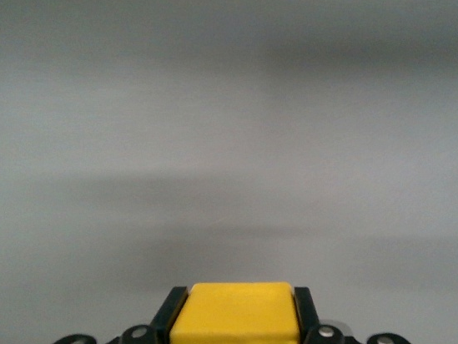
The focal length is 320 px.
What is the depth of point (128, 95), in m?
0.300
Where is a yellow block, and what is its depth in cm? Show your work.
Pixel: (234, 334)
Edges: (170, 337), (298, 337)
Apparent size = 298 - 170 = 128 px
Actual size: about 4.6 cm
Depth = focal length * actual size / apparent size = 320 * 4.6 / 128 = 11.5 cm
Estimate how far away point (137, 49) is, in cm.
29.1
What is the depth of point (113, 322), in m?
0.353
